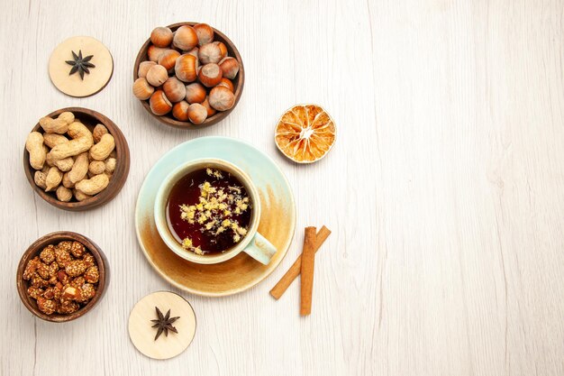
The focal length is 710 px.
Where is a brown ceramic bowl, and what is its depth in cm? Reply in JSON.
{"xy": [235, 81], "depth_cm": 66.5}
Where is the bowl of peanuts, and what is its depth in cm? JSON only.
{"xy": [76, 159], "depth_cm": 65.7}
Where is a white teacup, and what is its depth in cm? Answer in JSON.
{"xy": [247, 242], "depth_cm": 61.4}
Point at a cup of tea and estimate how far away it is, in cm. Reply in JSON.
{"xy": [211, 213], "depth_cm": 64.0}
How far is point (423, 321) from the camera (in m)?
0.704
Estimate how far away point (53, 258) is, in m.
0.650
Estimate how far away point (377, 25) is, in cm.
72.0
